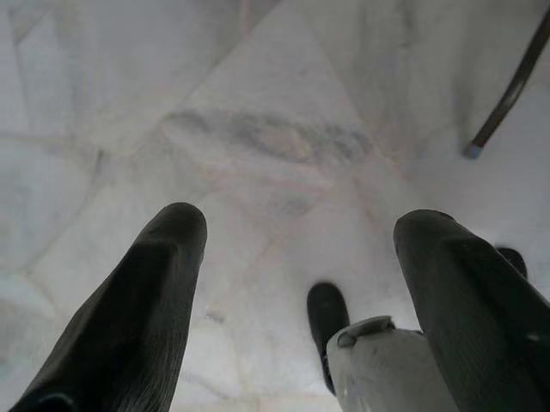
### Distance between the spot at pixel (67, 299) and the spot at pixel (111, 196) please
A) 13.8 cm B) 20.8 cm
B)

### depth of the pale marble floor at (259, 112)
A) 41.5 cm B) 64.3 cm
B)

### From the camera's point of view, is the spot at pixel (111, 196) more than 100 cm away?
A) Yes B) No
B)

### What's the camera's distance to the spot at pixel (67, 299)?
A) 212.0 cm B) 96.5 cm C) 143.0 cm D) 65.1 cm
D)

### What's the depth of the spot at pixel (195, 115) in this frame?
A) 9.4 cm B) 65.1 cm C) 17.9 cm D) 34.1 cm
B)

